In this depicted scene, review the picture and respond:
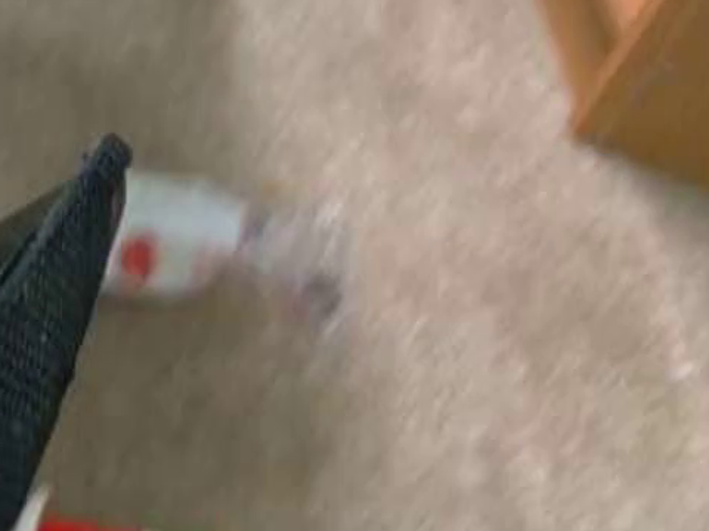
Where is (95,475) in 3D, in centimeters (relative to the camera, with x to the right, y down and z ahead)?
(-9.2, 5.6, 26.3)

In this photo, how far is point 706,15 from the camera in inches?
17.33

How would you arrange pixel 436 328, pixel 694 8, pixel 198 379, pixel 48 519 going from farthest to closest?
pixel 694 8
pixel 436 328
pixel 198 379
pixel 48 519

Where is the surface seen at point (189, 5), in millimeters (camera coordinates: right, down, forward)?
(-89, -106, 385)

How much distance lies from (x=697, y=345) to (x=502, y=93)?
0.573ft

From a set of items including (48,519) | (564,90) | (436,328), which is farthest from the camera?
(564,90)

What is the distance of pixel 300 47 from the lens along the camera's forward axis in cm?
41.0

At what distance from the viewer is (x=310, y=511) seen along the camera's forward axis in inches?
11.48

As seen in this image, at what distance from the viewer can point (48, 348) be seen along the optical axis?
0.310 feet

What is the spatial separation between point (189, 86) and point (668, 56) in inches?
12.09

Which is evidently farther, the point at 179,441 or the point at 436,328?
the point at 436,328

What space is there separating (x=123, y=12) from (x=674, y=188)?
1.302ft

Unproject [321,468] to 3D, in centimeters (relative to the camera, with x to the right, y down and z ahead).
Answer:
(-1.3, 6.2, 30.2)

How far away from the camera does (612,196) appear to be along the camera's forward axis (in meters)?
0.49

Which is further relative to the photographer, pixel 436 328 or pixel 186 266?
pixel 436 328

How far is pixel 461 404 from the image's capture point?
1.143 ft

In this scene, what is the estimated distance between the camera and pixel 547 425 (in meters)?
0.37

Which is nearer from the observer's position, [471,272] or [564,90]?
[471,272]

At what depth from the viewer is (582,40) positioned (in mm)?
510

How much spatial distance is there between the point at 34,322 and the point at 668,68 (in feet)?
1.51

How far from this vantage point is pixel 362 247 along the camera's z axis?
1.202 ft

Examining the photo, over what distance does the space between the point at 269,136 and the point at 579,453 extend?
0.20 m

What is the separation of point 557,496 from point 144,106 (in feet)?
0.79
